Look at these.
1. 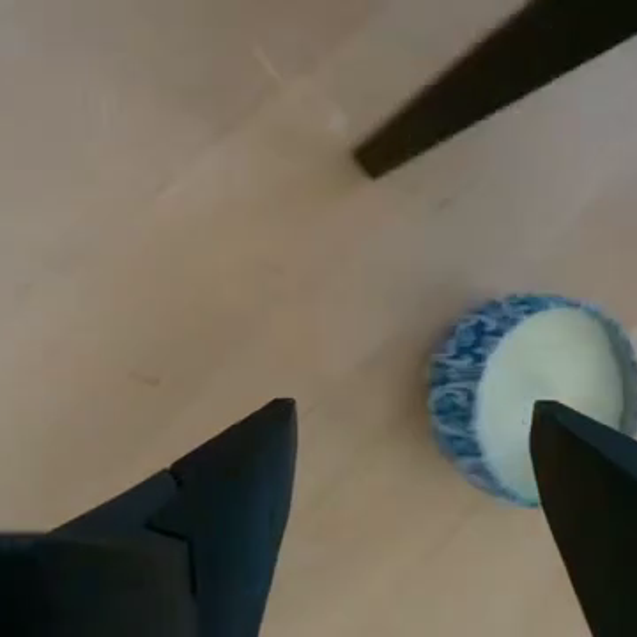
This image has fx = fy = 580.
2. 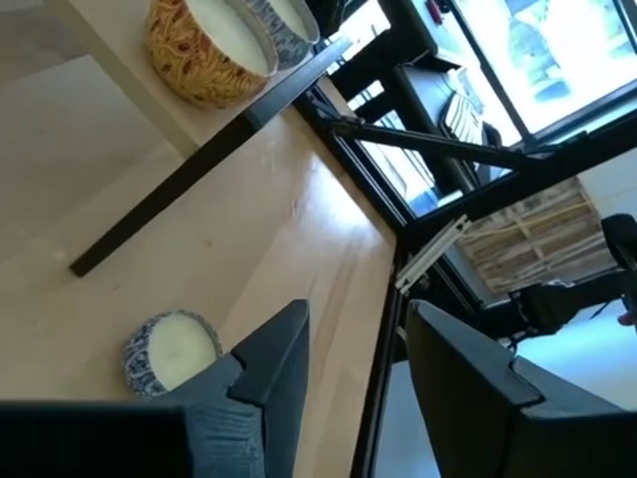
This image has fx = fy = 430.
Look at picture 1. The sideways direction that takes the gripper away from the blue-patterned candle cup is left.
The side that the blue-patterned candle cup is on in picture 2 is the left.
